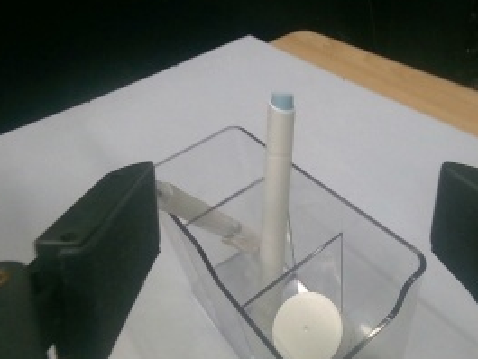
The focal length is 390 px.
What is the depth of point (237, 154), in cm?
22.6
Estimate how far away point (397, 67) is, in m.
0.49
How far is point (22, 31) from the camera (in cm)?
74.1
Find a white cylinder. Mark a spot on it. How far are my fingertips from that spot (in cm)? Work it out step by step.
Where the fingertips would meet: pixel (284, 190), depth ≈ 11.2 cm
White cylinder: pixel (307, 327), depth ≈ 14.2 cm
Forward = object depth - fingertip depth = 14.2 - 11.2 = 3.0 cm
Right of the fingertips ≈ 1.1 cm
Down from the fingertips ≈ 5.2 cm
Distance = √(forward² + right² + down²) = √(3.0² + 1.1² + 5.2²) = 6.1 cm
